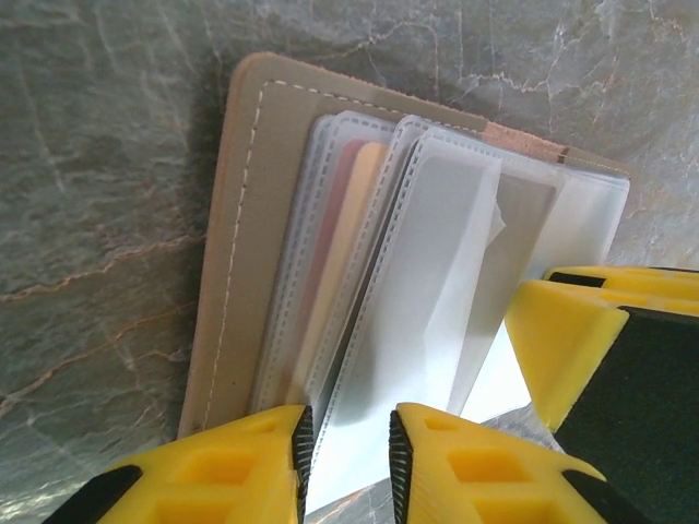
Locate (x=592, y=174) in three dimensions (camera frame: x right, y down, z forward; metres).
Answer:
(0.080, -0.029, 0.137)

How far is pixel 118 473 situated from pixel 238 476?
0.061 ft

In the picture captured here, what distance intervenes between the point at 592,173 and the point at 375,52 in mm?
95

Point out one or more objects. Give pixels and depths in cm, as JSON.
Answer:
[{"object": "tan card holder", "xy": [245, 217], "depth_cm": 7.0}]

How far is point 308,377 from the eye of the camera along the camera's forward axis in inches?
3.51

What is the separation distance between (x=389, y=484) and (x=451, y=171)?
117 millimetres

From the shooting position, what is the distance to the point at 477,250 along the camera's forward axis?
0.343ft

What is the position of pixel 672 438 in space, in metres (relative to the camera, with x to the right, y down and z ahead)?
(0.068, 0.036, 0.088)

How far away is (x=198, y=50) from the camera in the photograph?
62 millimetres

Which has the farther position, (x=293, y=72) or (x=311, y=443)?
(x=311, y=443)

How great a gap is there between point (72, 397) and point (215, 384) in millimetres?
23

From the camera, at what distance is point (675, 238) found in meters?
0.23

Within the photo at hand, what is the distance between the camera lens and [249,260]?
74mm

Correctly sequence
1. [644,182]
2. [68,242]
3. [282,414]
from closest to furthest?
[68,242] < [282,414] < [644,182]

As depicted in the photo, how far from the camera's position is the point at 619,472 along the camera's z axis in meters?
0.10

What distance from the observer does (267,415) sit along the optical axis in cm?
8.2

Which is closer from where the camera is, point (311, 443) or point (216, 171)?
point (216, 171)

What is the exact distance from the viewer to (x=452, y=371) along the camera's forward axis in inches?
4.97
